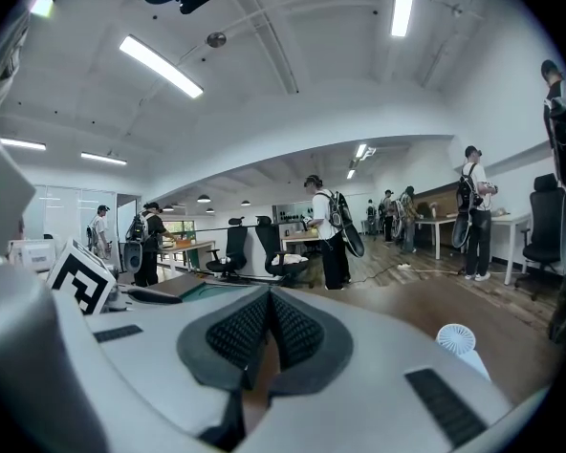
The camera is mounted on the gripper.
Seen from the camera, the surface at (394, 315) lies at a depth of 27.4 centimetres.
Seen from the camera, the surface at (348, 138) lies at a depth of 191.2 centimetres.
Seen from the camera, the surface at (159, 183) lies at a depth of 342.9 centimetres.
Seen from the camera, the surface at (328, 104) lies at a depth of 192.6 centimetres.
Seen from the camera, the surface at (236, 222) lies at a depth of 240.9 centimetres.
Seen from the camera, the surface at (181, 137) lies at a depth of 298.5 centimetres.
